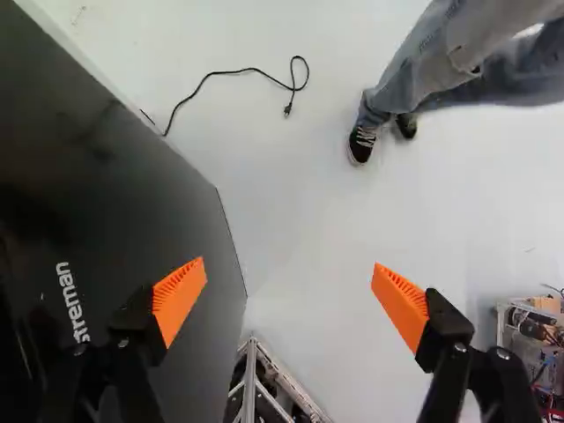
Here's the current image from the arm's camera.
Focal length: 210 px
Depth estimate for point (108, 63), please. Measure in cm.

It's 84.5 cm away.

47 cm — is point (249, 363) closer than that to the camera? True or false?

False.

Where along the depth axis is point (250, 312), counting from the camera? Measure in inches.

Looks like 34.2 in.

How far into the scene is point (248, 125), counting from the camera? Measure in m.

Depth: 0.919 m.

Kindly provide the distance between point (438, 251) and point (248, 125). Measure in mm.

Straight line: 1077 mm.

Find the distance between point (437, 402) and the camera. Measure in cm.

Around 8.1 cm.

